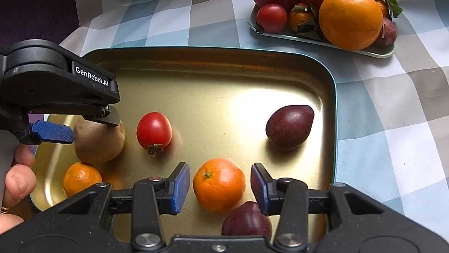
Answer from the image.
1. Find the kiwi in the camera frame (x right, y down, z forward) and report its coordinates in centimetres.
(-10.5, 2.8, 19.5)
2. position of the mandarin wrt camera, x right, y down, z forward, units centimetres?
(0.0, 5.0, 16.2)
